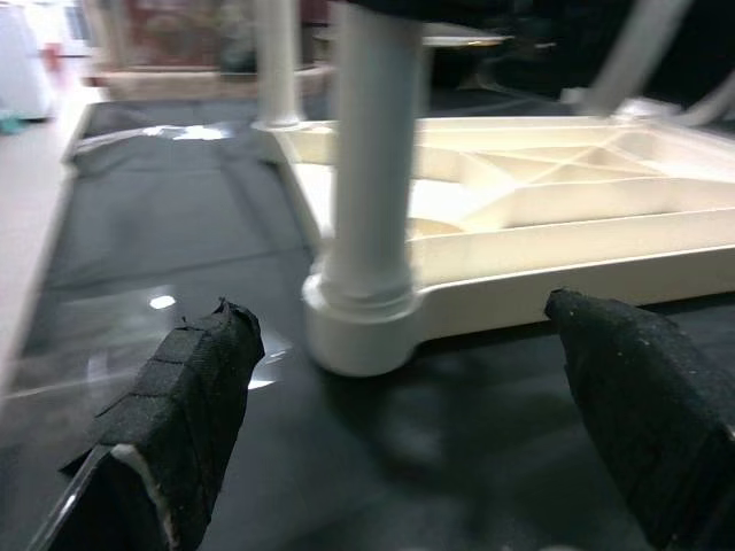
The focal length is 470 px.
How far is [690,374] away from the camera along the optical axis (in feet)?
0.215

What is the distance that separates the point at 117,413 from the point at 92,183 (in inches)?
17.83

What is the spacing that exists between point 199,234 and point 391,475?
0.250m

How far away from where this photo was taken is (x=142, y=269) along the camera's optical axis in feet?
1.037

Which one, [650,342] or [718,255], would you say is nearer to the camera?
[650,342]

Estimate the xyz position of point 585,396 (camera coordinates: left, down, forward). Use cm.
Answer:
(-4.2, 2.4, 8.9)

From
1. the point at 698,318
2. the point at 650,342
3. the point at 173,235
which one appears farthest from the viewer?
the point at 173,235

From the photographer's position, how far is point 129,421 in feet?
0.203

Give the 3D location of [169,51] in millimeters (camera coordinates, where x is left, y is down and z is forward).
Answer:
(430, -488, 1016)

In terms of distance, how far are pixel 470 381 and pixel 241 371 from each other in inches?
6.58

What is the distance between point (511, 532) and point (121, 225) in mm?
346

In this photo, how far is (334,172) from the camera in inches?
7.79

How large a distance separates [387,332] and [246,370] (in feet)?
0.423

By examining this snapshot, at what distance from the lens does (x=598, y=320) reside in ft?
0.280

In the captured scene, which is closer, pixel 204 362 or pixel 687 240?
pixel 204 362

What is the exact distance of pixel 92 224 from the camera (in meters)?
0.370

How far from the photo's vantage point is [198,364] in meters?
0.074

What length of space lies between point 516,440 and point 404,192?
11.9 centimetres

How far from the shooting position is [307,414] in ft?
0.699

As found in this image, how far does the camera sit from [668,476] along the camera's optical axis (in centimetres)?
6.6

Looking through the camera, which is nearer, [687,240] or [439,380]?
[439,380]

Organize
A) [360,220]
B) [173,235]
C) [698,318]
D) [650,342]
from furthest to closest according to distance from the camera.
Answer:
[173,235] → [698,318] → [360,220] → [650,342]

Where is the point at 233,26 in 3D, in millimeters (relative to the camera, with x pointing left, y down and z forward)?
(294, -550, 1032)
